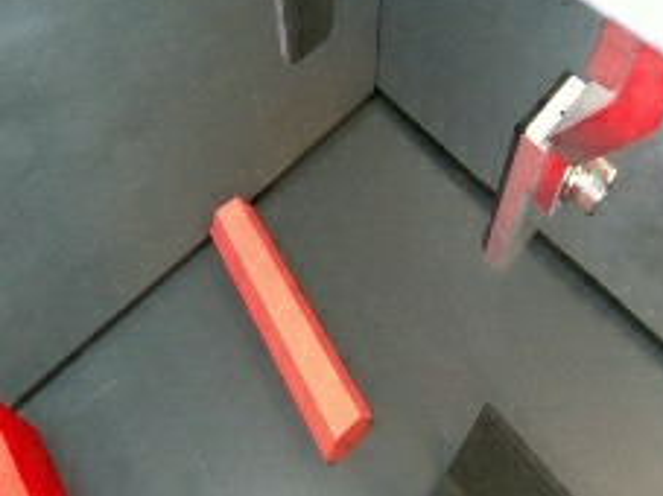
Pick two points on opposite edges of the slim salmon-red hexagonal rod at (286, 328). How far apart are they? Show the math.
Physical span ≈ 3.3 cm
Endpoints: (265, 340), (314, 314)
Span in the image = √((314 − 265)² + (340 − 314)²) = 55 px
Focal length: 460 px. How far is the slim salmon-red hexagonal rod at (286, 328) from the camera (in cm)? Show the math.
Distance = focal length × physical span / span in the image = 460 × 3.3 / 55 = 27.6 cm
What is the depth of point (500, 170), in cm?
35.3
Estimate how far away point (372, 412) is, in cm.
28.4
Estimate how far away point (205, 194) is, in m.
0.337
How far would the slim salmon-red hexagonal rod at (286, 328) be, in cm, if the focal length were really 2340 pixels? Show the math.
Distance = focal length × physical span / span in the image = 2340 × 3.3 / 55 = 140.4 cm
